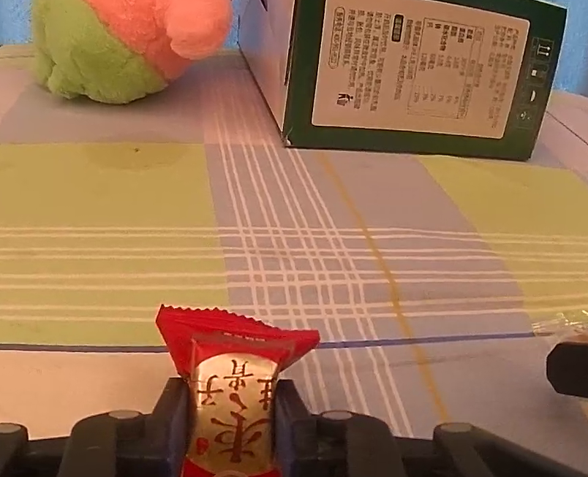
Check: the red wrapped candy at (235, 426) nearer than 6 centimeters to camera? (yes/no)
no
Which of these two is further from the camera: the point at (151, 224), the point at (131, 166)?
the point at (131, 166)
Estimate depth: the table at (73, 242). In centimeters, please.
25.0 centimeters
